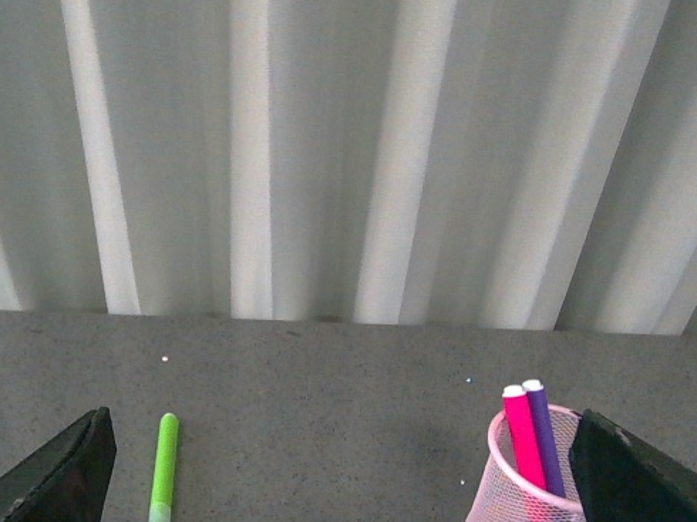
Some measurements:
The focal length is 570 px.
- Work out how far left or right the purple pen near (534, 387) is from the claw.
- Right by 15.7 centimetres.
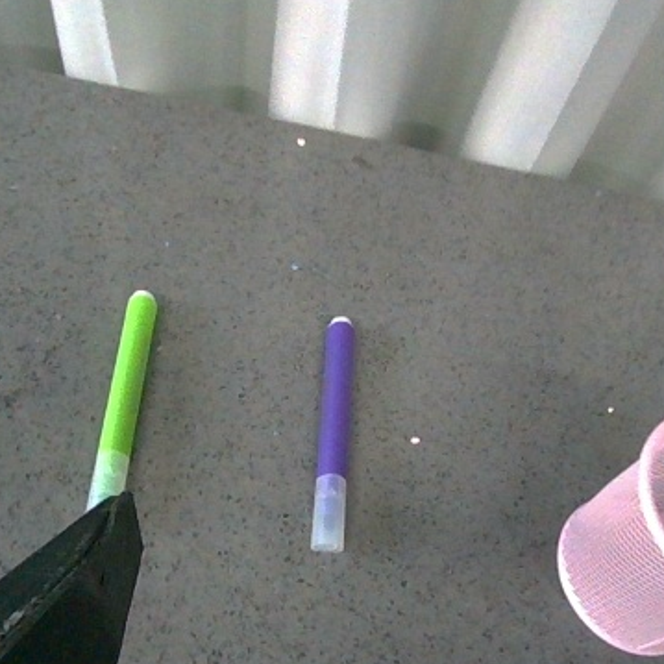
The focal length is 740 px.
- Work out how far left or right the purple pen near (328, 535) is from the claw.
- Left by 2.5 centimetres.
